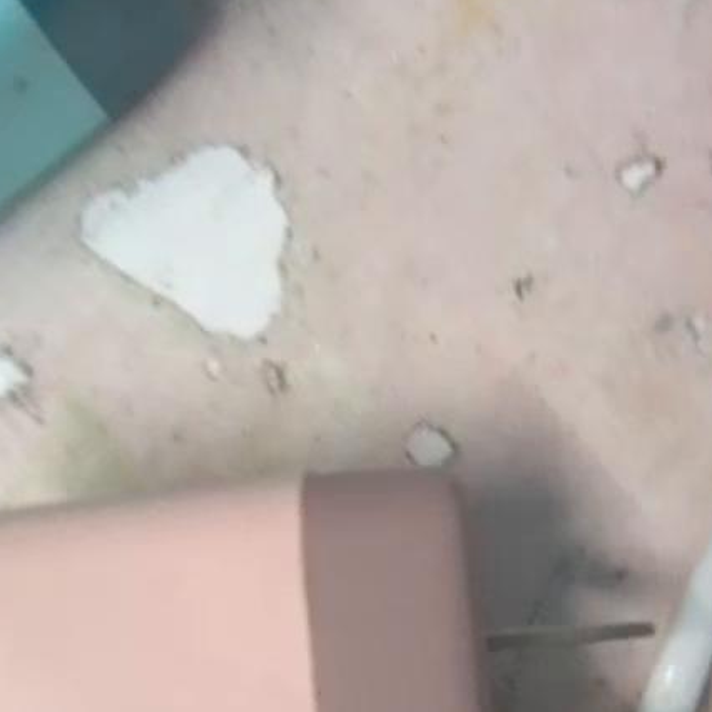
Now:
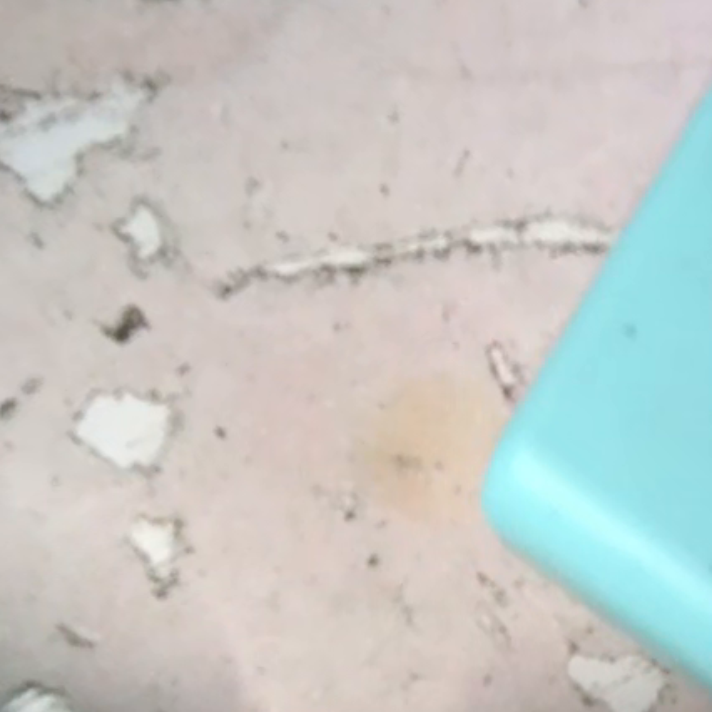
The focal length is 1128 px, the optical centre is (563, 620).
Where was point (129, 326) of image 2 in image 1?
out of view
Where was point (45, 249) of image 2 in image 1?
out of view
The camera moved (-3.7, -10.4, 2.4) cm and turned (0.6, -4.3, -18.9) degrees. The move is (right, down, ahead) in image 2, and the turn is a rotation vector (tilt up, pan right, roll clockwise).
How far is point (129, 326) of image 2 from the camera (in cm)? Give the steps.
Same point in image 1: out of view, so can't triangulate
Depth: about 9.9 cm
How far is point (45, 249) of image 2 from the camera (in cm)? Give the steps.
Same point in image 1: out of view, so can't triangulate
Depth: about 9.9 cm
